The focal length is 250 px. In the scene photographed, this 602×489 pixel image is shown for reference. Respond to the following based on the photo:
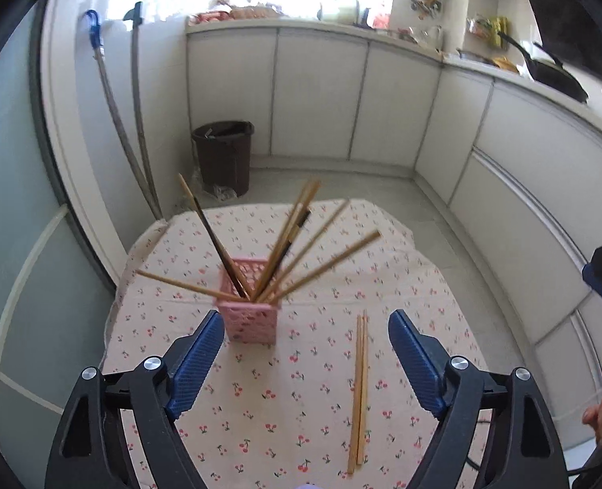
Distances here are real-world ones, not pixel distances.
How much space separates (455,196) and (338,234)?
2.564 feet

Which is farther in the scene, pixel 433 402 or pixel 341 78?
pixel 341 78

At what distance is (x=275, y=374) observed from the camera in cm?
29.2

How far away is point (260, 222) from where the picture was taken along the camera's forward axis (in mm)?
505

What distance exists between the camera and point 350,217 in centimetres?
54.5

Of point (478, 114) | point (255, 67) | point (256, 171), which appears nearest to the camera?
point (478, 114)

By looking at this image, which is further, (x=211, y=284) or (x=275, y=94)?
(x=275, y=94)

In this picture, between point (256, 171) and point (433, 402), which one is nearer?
point (433, 402)

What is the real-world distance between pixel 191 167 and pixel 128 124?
0.577m

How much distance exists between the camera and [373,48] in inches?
31.95

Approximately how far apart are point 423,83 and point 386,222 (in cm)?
93.9

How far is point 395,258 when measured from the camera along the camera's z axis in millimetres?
458

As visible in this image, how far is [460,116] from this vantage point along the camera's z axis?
0.816m

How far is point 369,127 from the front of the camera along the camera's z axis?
3.611 ft

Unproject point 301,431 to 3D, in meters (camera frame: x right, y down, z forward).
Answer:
(-0.001, 0.228, 0.236)

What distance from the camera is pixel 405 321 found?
0.314ft

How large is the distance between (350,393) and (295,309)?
0.154 m

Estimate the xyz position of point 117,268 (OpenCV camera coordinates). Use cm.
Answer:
(-35.2, 4.3, 37.4)

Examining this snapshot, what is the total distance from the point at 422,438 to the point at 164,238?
0.578 metres

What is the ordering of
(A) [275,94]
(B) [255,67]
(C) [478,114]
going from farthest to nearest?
(A) [275,94] → (B) [255,67] → (C) [478,114]

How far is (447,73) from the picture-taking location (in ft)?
2.665

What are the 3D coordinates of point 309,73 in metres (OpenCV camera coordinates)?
(0.034, -0.758, 0.901)

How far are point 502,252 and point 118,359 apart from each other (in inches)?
43.01
